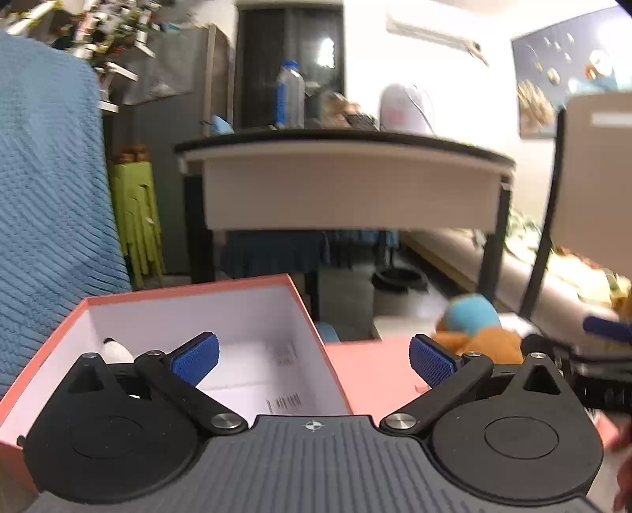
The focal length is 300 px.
Quick one: pixel [276, 69] or the spot @ [117, 351], which is farther out from the camera? Reply in plain English. -> Pixel [276, 69] sits farther back.
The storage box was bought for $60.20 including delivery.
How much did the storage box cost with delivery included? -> The storage box cost $60.20 with delivery included.
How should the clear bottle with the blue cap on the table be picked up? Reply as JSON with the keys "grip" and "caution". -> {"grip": "hold it around the middle and keep it upright", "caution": "squeeze gently so the bottle doesn't buckle"}
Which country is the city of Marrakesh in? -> Morocco
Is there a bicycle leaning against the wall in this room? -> No, there's no bicycle.
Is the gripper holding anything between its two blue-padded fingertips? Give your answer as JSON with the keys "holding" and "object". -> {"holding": false, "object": null}
